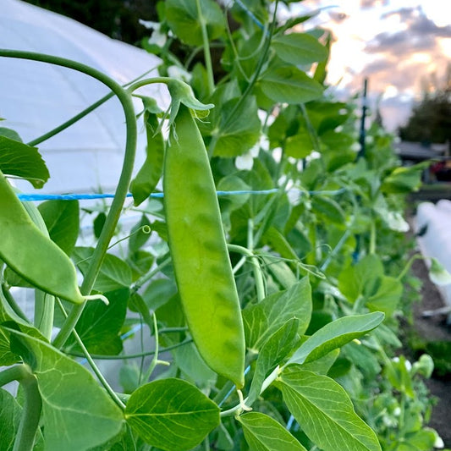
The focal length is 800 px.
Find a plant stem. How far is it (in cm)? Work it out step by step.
Pixel: (79, 114)
Edges: (29, 145), (152, 68)
Apparent size = √((152 − 29)² + (145 − 68)²) = 145 px
Physical size ≈ 5.8 cm
Depth = focal length × physical size / apparent size = 800 × 5.8 / 145 = 32.0 cm
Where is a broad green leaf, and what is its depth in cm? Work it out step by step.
Pixel: (336, 336)
Edges: (287, 364), (382, 313)
Apparent size = √((382 − 287)² + (364 − 313)²) = 108 px
Physical size ≈ 3.7 cm
Depth = focal length × physical size / apparent size = 800 × 3.7 / 108 = 27.4 cm
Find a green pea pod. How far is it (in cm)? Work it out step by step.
Pixel: (201, 252)
Edges: (181, 105), (239, 387)
Apparent size = √((239 − 181)² + (387 − 105)²) = 288 px
Physical size ≈ 8.9 cm
Depth = focal length × physical size / apparent size = 800 × 8.9 / 288 = 24.7 cm
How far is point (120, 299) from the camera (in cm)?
33.9
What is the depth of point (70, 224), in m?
0.33
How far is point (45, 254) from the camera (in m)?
0.23
